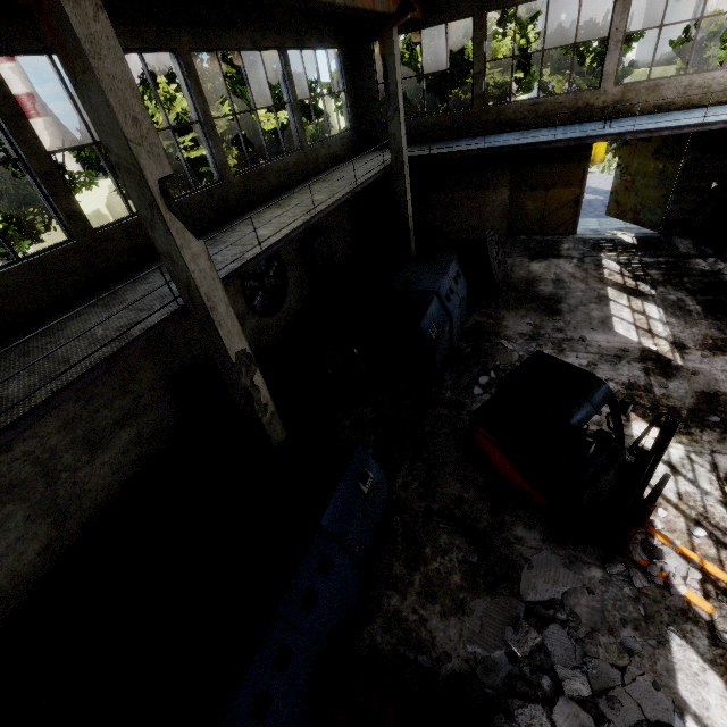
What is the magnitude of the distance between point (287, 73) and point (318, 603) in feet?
44.8

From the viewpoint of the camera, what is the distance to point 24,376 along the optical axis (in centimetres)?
476

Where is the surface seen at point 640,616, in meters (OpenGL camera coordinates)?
(3.80, -3.47, -5.00)

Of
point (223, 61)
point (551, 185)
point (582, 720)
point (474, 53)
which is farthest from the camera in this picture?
point (223, 61)

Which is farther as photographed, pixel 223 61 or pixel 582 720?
pixel 223 61

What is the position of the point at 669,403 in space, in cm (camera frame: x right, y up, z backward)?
(649, -85, -770)

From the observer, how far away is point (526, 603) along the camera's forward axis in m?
5.32

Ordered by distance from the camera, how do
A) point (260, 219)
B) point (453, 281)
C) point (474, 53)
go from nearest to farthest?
1. point (260, 219)
2. point (453, 281)
3. point (474, 53)

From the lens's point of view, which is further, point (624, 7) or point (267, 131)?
point (267, 131)

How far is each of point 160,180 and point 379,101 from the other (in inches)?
496

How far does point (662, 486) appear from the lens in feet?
17.9

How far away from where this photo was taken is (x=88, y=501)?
7230mm

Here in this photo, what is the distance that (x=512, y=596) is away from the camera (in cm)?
541

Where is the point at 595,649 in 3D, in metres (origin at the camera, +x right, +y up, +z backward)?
(3.07, -3.77, -4.80)

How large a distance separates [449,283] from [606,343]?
4.37 meters

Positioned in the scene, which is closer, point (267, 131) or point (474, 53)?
point (474, 53)

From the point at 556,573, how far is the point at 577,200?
1427 cm

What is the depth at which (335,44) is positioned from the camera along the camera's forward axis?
1324 cm

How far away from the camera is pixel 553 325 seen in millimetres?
10523

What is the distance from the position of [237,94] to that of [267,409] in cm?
1637

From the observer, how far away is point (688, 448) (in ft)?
22.4

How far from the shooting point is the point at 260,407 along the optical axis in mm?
7125

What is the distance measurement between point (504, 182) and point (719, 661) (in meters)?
15.1
